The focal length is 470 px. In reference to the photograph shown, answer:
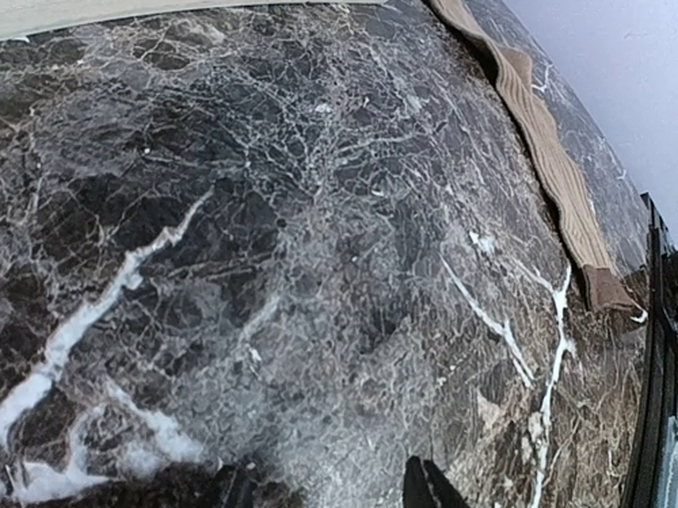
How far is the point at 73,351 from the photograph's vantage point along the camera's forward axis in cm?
8.9

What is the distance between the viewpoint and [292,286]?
0.436 feet

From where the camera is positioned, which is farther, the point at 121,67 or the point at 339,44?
the point at 339,44

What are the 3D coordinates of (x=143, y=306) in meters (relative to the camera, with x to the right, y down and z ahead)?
(-0.046, 0.013, 0.103)

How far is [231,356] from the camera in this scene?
0.11 metres

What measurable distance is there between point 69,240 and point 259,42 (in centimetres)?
11.5

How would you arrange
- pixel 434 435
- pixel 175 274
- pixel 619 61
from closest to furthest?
pixel 175 274, pixel 434 435, pixel 619 61

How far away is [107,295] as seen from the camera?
99 millimetres

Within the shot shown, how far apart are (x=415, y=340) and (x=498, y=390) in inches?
1.87

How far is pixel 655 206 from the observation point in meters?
0.59

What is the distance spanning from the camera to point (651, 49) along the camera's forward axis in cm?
50.2

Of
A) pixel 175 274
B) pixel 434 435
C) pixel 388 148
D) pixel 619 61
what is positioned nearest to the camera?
pixel 175 274

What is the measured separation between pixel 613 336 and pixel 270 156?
0.26 metres

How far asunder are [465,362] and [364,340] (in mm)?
49

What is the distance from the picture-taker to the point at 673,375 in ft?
1.11

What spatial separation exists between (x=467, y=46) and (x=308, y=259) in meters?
0.27

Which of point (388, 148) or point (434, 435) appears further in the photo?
point (388, 148)

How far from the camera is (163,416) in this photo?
0.313 feet

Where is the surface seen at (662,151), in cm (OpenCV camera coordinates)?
(47.6, -14.5, 55.7)

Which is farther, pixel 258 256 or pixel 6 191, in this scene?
pixel 258 256

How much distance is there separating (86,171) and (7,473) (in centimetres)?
7.6

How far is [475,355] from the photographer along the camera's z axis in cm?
17.2

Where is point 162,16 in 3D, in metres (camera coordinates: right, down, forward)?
(-0.064, -0.086, 0.145)
